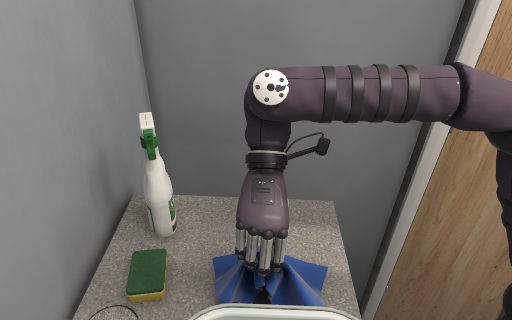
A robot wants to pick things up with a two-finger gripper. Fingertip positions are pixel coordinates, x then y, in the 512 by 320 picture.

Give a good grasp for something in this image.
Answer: [[125, 280], [172, 275]]

